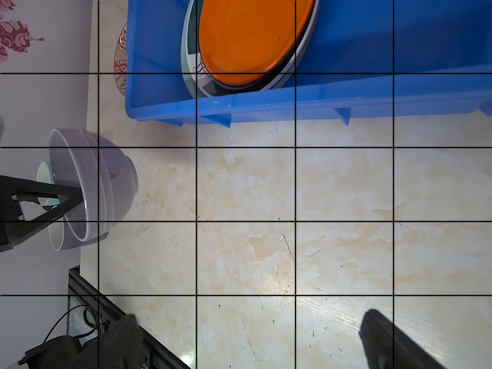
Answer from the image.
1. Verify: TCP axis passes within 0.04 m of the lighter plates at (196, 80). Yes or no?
No
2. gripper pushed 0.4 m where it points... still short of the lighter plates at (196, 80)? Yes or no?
No
